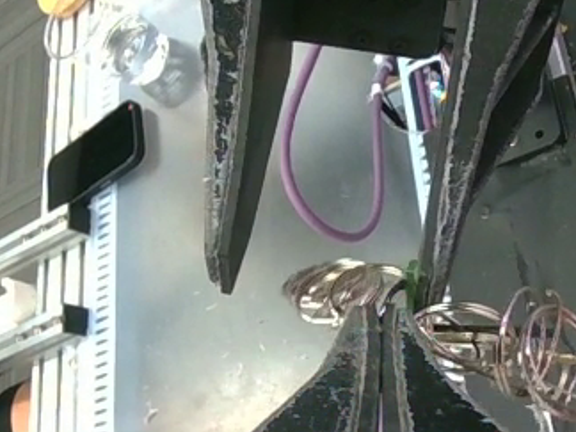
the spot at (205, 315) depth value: 0.673 m.
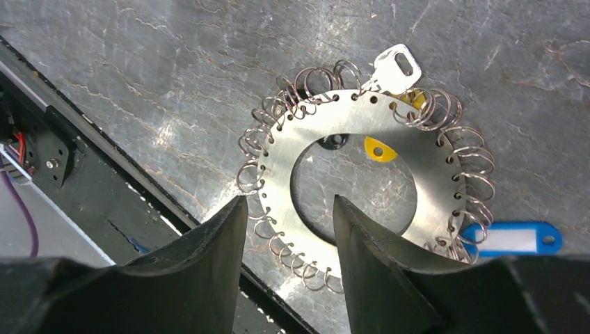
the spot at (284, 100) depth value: 0.201 m.
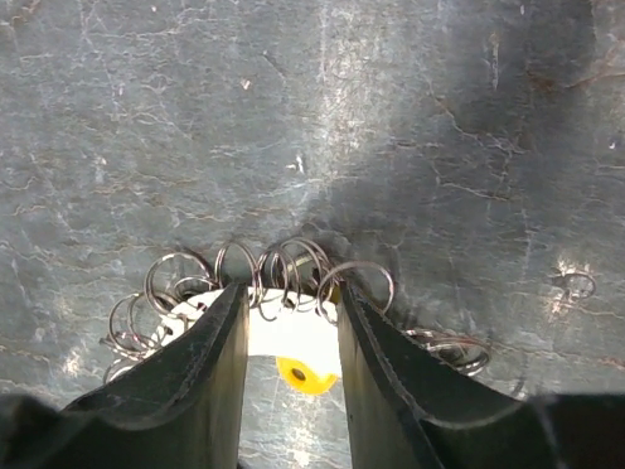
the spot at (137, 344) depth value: 0.219 m.
